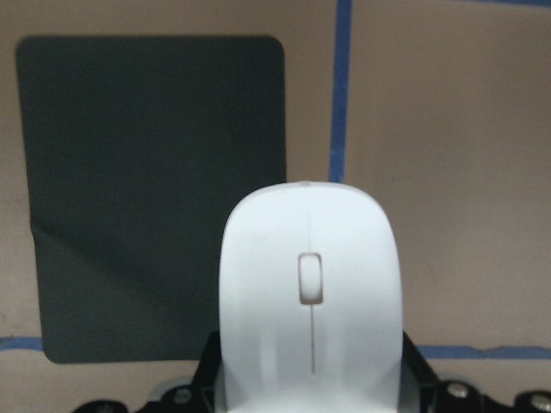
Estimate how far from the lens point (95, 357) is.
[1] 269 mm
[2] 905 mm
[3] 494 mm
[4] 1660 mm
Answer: 1
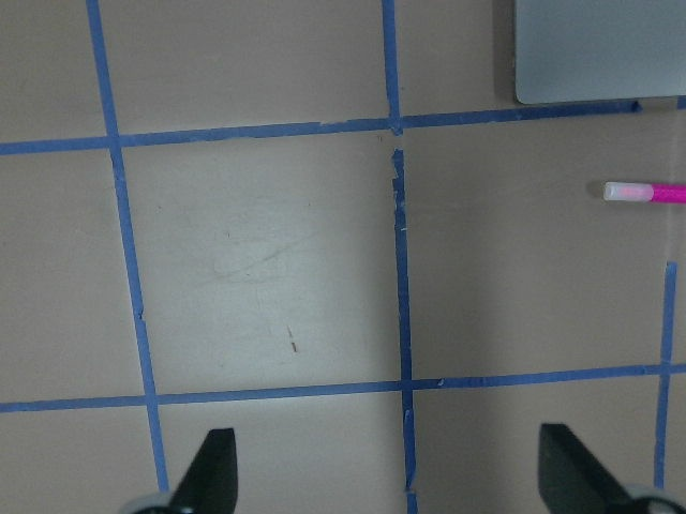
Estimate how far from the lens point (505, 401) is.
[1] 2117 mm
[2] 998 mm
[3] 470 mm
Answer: 3
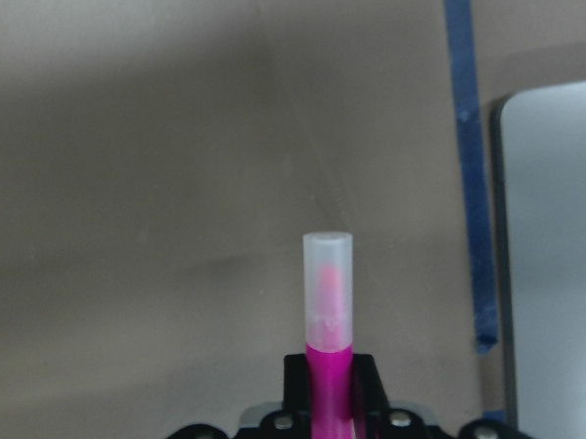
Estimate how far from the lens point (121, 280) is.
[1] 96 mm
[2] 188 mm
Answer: 2
